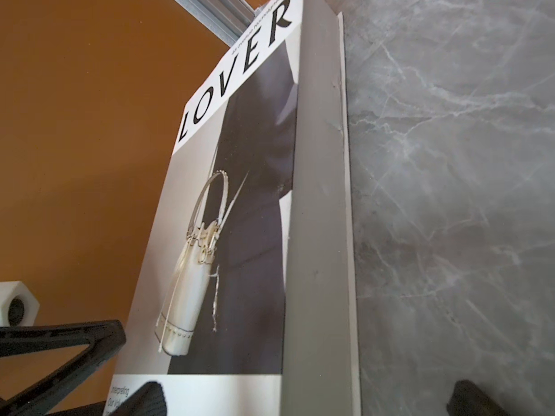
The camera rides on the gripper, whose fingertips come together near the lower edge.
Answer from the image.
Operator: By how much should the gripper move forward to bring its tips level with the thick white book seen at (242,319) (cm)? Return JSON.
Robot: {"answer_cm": 3.2}
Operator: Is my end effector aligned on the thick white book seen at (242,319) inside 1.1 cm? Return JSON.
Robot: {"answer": false}
